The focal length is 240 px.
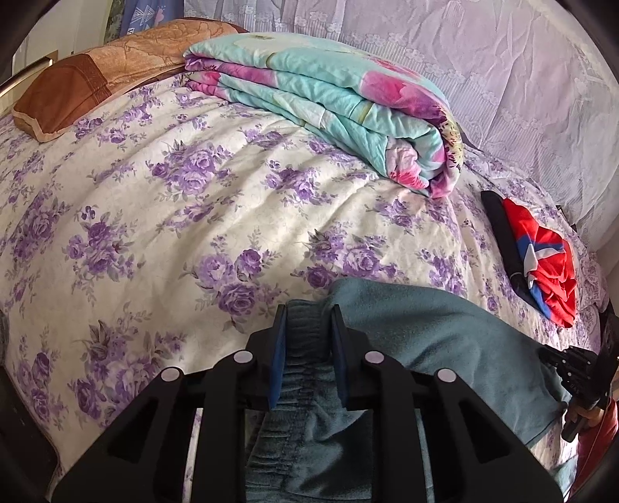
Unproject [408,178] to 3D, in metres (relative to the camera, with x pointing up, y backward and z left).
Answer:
(0.087, -0.246, -0.116)

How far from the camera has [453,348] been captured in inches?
5.43

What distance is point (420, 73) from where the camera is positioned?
0.433 meters

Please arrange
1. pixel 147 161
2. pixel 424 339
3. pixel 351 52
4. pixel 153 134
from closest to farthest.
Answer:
pixel 424 339
pixel 147 161
pixel 153 134
pixel 351 52

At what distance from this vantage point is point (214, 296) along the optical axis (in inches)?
4.67

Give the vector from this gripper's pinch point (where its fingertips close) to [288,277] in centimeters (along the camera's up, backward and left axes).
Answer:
(2.1, -1.5, 1.2)

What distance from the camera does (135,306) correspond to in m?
0.102

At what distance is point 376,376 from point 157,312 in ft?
0.355

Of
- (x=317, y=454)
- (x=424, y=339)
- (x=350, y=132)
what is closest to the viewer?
(x=317, y=454)

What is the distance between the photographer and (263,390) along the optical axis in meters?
0.064

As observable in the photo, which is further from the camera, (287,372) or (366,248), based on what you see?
(366,248)

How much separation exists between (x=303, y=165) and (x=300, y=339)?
0.163 metres

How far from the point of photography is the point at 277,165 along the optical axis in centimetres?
20.1

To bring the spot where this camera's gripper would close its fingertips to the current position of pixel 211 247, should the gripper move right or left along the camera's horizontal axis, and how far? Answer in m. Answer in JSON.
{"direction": "left", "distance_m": 0.056}

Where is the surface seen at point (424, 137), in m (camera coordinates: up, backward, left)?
(0.132, -0.223, -0.133)

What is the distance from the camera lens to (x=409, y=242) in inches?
7.74

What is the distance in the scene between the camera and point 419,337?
0.129 metres

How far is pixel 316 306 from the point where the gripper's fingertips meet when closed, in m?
0.010

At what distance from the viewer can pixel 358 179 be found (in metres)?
0.232

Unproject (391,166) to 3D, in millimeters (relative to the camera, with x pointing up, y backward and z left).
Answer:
(99, -247, -95)

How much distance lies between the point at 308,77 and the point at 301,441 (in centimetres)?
33.8

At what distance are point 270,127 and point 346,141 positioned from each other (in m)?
0.090

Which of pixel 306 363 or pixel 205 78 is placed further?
pixel 205 78

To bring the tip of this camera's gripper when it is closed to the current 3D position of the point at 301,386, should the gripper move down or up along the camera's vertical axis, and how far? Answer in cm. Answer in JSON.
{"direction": "down", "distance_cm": 2.6}

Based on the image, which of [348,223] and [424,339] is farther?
[348,223]

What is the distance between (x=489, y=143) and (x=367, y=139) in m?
0.528

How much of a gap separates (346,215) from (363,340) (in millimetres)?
126
